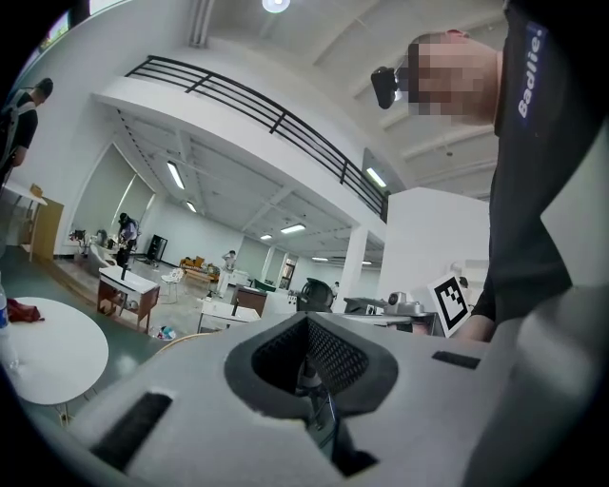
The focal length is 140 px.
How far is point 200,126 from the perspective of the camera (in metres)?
1.18

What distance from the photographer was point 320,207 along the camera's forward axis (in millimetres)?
2955

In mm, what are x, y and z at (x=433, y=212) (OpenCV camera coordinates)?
(2601, -599, 2299)

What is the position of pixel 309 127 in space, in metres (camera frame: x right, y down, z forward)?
(0.091, -2.057, 2.179)

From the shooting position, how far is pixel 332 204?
2218 millimetres

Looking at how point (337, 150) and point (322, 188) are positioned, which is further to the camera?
point (337, 150)

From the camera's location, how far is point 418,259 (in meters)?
2.29

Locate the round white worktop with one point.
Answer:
[46,352]

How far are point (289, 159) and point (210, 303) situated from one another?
2.07 metres

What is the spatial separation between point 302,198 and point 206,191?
2.97m

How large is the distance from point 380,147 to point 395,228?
2385 mm

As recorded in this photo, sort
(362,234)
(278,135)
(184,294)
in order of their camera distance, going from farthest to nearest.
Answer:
1. (184,294)
2. (362,234)
3. (278,135)

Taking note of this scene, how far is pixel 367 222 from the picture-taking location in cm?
265.7

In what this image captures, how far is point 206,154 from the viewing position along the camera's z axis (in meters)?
2.01

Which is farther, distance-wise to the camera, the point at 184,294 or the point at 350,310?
the point at 184,294

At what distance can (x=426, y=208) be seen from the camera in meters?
2.43

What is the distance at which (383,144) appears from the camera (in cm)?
339.8

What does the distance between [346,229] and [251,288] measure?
2.84 metres
